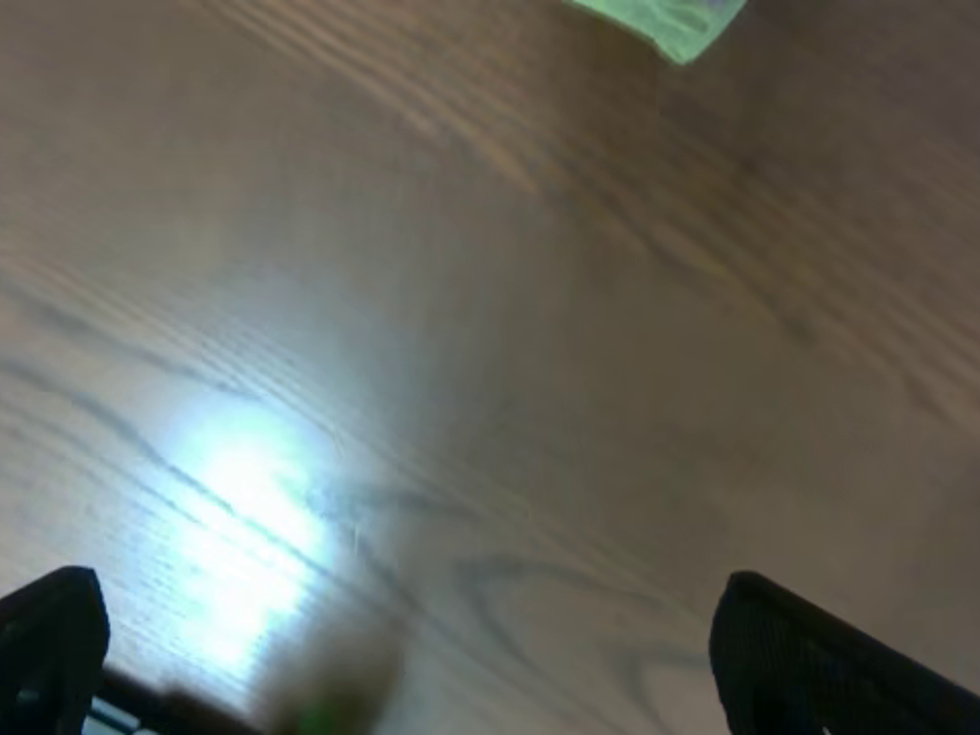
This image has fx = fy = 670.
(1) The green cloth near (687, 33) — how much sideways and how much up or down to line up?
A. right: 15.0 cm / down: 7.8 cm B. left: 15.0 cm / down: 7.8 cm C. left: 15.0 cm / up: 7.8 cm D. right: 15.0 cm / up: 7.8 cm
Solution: D
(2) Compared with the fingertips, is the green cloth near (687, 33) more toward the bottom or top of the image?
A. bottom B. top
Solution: B
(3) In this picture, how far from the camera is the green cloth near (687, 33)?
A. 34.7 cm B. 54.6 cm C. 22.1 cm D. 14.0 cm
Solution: A
